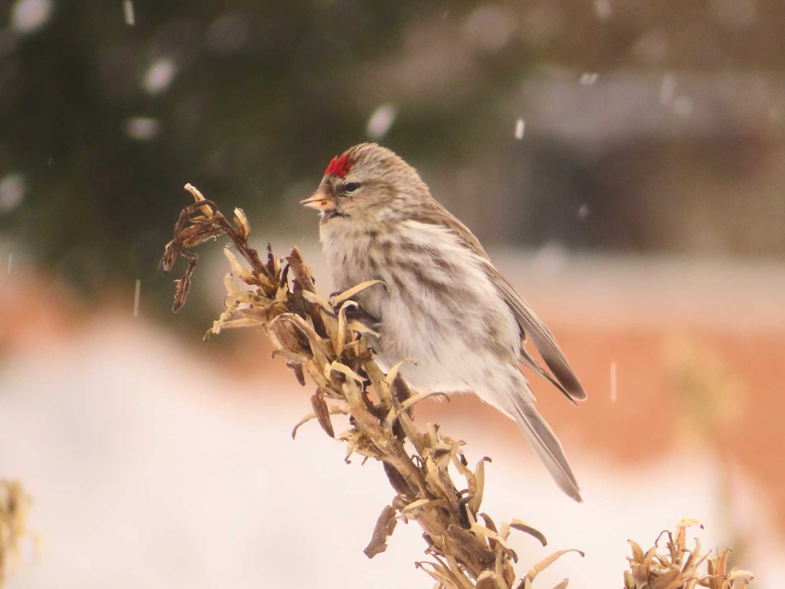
Give the depth of the curled dry leaf at (381, 532) relative to the camera. Answer: 331 mm.
Straight-line distance, the withered leaf at (183, 287) to the curled dry leaf at (381, 532)? Answer: 93 mm.
Find the distance between the withered leaf at (183, 287) and the camera. Answer: 317 mm.
How far is point (432, 293) from point (290, 300)? Answer: 156 mm.
Point (290, 300) vs point (432, 293): is the first one farther from the camera? True or false? Answer: False.
Does the camera see point (372, 384) from a shorter distance than point (374, 304)? True or false? Answer: True.
